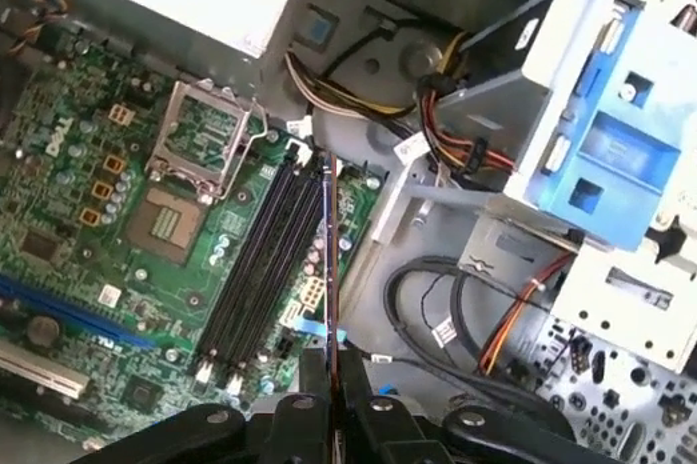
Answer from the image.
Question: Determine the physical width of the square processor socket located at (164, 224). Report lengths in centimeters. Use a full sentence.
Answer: Edge to edge, the square processor socket located at (164, 224) spans 4.2 centimeters.

